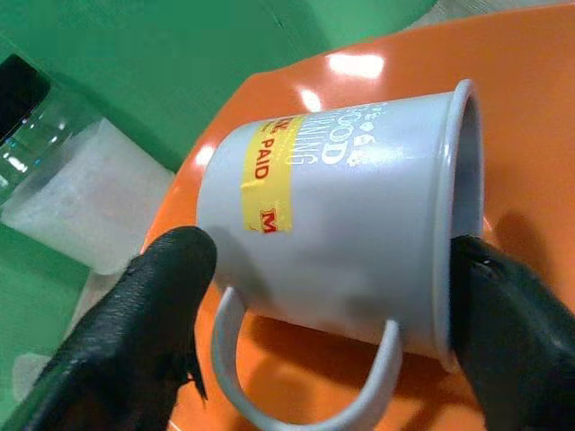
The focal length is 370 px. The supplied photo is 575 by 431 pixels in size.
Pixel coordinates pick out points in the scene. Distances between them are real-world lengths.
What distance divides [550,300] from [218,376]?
0.08m

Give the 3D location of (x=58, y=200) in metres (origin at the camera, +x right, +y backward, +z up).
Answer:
(-0.157, -0.247, 0.010)

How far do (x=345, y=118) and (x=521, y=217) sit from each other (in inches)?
2.72

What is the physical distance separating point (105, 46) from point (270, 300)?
9.56 inches

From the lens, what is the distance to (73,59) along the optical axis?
26.2cm

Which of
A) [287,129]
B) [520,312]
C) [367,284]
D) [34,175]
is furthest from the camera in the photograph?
[34,175]

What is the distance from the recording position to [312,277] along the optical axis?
0.10 meters

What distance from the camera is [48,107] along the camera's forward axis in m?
0.24

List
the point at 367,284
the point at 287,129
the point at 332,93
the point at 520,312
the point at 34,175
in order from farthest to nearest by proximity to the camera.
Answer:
1. the point at 34,175
2. the point at 332,93
3. the point at 287,129
4. the point at 367,284
5. the point at 520,312

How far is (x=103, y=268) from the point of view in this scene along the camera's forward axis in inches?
11.05

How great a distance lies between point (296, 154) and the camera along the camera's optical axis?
10.3 cm

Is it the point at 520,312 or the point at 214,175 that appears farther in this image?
the point at 214,175

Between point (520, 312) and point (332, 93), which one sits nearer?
point (520, 312)

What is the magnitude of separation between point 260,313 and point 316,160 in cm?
5.3

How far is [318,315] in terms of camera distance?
0.333 ft

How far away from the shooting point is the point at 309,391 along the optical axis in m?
0.12

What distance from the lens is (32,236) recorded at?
0.839ft

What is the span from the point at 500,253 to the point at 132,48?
27.2 cm

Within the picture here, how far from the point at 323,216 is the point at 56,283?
0.30 meters

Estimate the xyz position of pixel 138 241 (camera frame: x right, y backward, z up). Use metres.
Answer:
(-0.116, -0.281, -0.020)

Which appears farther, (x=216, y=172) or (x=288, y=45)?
(x=288, y=45)

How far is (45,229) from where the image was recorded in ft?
0.82

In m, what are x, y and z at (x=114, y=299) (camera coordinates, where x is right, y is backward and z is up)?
(-0.031, -0.064, -0.015)
